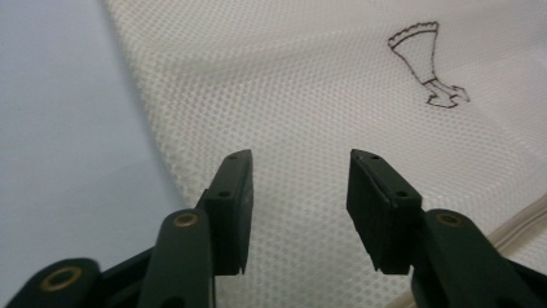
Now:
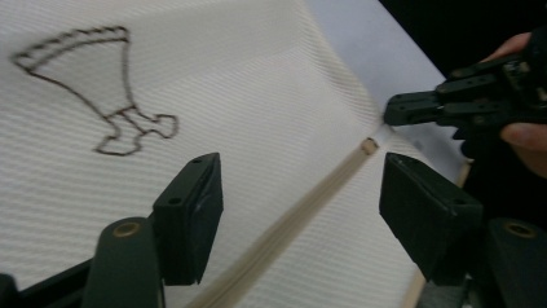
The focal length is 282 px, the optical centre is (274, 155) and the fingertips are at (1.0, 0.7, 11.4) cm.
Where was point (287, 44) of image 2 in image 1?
[533, 39]
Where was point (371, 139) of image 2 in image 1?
out of view
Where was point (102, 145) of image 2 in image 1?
[430, 100]
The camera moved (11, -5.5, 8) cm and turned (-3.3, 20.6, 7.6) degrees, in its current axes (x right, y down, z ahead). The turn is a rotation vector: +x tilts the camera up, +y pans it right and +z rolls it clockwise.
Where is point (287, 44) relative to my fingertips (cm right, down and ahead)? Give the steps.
In image 1: (533, 39)
Lens distortion: small
With the camera's turn undone = (533, 39) rotated by (3.3, -20.6, -7.6) degrees = (378, 24)
Disparity in x = 378 − 287 = 91 px
Pixels from centre = 378 − 274 = 104 px
Depth = (focal length × move right − pixels from centre × move ahead) ÷ disparity = (282 × 11 − 104 × 8) ÷ 91 = (3102 − 832) ÷ 91 = 2270 ÷ 91 = 24.9 cm
Right of the camera = (x − centre x) × depth ÷ focal length = (287 − 274) × 24.9 ÷ 282 = 1.1 cm
Down from the camera = (y − centre y) × depth ÷ focal length = (44 − 155) × 24.9 ÷ 282 = -9.8 cm
Offset = (right, down, depth) − fingertips = (1.1, -9.8, 24.9) − (1.0, 0.7, 11.4) = (0.1, -10.5, 13.5) cm
Between the fingers? no
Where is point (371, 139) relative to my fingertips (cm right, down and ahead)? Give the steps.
In image 1: out of view, so can't triangulate
Depth ≈ 25.2 cm
Right of the camera = (x − centre x) × depth ÷ focal length = (371 − 274) × 25.2 ÷ 282 = 8.7 cm
Down from the camera = (y − centre y) × depth ÷ focal length = (139 − 155) × 25.2 ÷ 282 = -1.4 cm
Offset = (right, down, depth) − fingertips = (8.7, -1.4, 25.2) − (1.0, 0.7, 11.4) = (7.7, -2.1, 13.8) cm
Between the fingers? no
